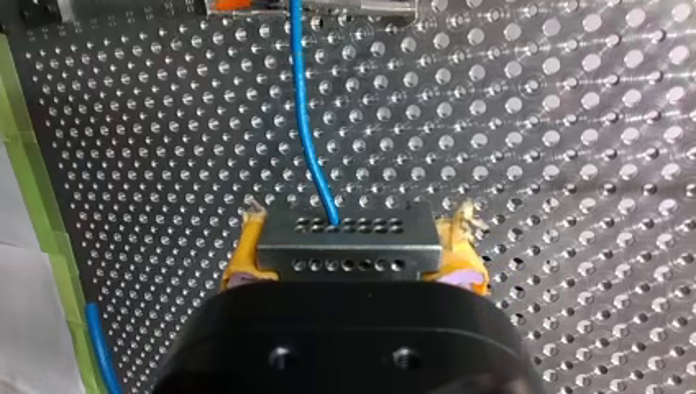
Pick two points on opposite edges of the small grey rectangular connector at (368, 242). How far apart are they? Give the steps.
Actual size ≈ 4.2 cm
Opposite edges: (260, 242), (439, 242)
Size in pixels = 439 − 260 = 179 px
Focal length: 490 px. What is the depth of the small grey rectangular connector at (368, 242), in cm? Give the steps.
Depth = focal length × actual size / size in pixels = 490 × 4.2 / 179 = 11.5 cm
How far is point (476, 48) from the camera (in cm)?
28.6
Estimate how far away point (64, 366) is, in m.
0.59
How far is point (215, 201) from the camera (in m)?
0.41
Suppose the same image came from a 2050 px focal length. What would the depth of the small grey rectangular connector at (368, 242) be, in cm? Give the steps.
Depth = focal length × actual size / size in pixels = 2050 × 4.2 / 179 = 48.1 cm
